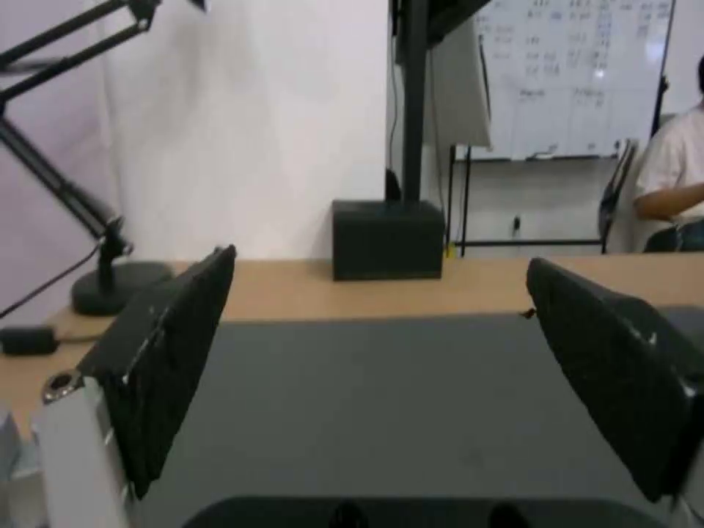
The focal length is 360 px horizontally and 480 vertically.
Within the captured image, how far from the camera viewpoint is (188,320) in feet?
0.314

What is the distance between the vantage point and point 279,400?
1.211 feet

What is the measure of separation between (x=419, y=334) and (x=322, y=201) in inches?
13.59

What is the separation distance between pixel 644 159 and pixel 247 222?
206.8 centimetres

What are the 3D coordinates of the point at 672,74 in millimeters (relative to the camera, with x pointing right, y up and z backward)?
(2567, 1139, -2831)

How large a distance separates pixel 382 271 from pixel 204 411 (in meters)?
0.374

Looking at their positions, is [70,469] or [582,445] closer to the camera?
[70,469]

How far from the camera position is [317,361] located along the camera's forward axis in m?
0.429

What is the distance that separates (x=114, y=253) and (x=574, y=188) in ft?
11.295

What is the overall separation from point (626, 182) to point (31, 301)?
2496 mm

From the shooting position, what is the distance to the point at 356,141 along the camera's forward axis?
0.726 meters

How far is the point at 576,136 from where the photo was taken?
9.303ft

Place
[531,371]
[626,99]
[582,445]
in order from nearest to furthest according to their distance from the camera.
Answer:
1. [582,445]
2. [531,371]
3. [626,99]

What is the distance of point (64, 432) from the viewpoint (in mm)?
63

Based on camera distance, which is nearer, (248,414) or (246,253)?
(248,414)

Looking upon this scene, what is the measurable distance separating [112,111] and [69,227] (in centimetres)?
19.6

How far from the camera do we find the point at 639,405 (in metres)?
0.079

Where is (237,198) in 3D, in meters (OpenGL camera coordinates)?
(-0.237, 0.102, -0.736)

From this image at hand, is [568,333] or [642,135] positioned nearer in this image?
[568,333]

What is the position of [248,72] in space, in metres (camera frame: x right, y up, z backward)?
(-0.202, 0.279, -0.690)

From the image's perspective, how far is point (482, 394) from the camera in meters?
0.377

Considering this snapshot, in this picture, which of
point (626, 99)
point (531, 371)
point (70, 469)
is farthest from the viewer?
point (626, 99)

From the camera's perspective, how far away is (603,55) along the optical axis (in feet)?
8.958
